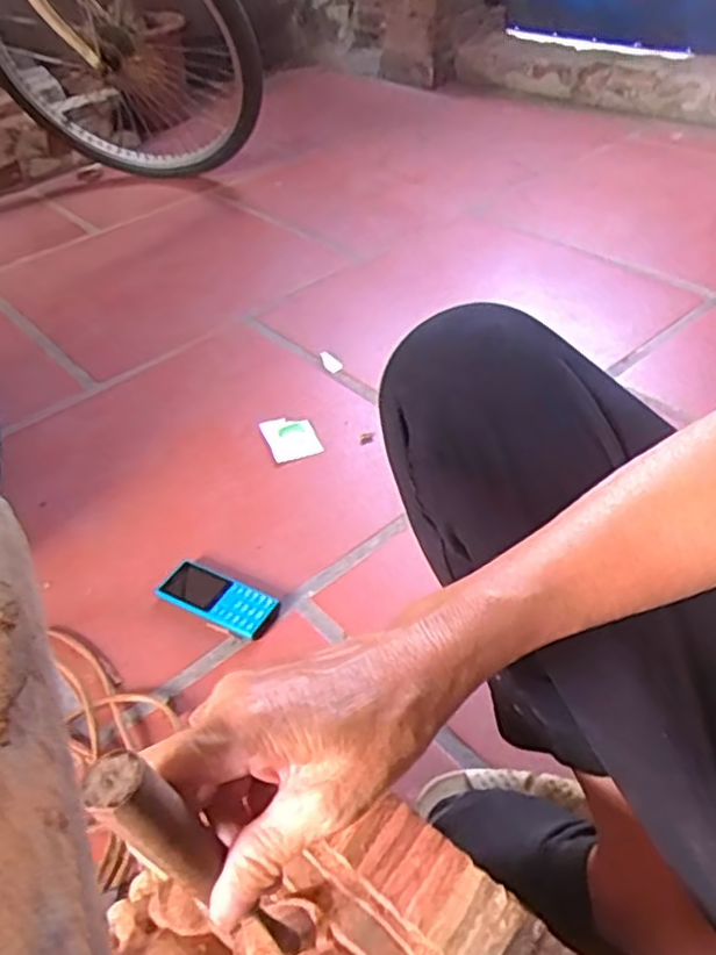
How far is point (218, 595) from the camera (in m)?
0.756
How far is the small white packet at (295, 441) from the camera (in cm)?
95.5
